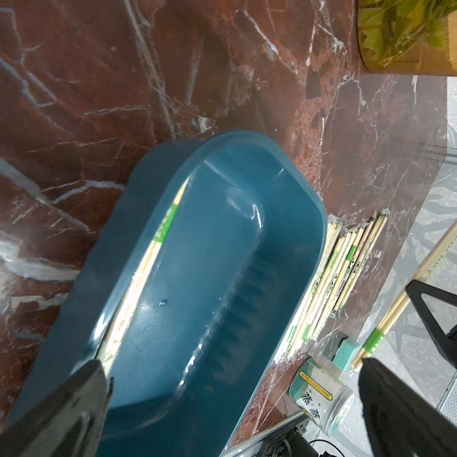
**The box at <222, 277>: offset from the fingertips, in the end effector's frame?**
0.008m to the left, 0.056m down and 0.127m forward

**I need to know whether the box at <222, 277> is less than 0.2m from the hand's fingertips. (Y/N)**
Y

